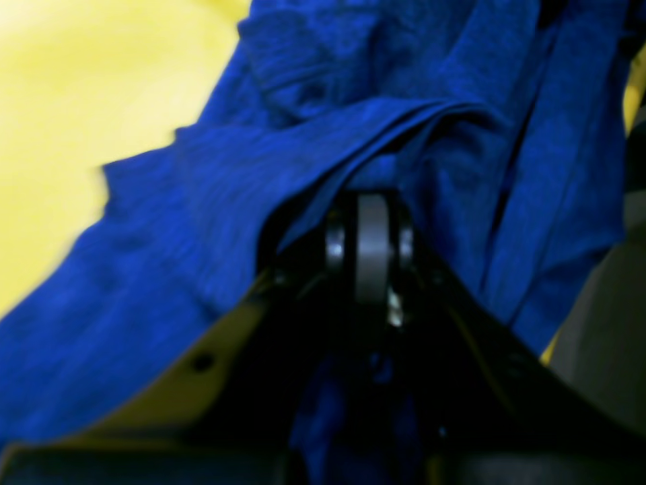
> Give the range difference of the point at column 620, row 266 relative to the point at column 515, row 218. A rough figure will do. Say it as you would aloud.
Nine hundred sixty-seven millimetres.
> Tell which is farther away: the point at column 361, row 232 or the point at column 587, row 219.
The point at column 587, row 219.
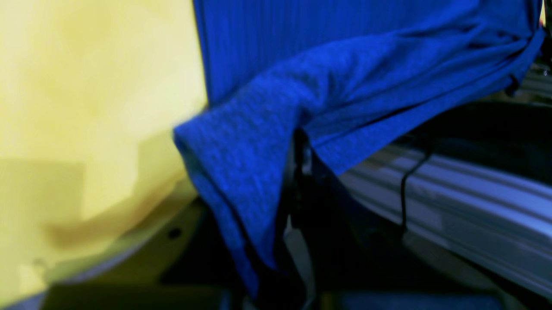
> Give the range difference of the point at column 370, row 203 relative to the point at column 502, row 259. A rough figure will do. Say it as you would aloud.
Eighty-five millimetres.
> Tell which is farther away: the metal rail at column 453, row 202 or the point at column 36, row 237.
The metal rail at column 453, row 202.
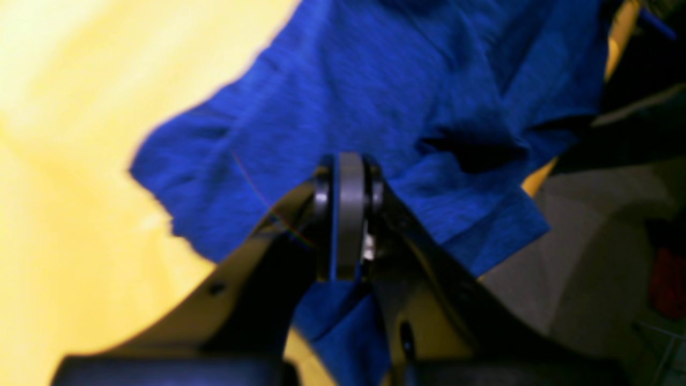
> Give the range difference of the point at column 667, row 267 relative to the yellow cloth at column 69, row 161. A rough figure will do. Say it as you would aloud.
Nine hundred fifty-three millimetres.
